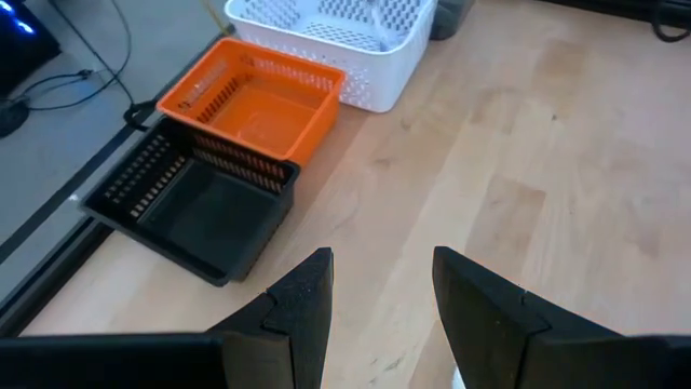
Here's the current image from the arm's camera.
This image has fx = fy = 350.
### Relative to my fingertips, how far to the side is the black bin near x=192, y=195?
16.5 centimeters left

### In this picture, how far from the camera is the black bin near x=192, y=195?
34.5 centimeters

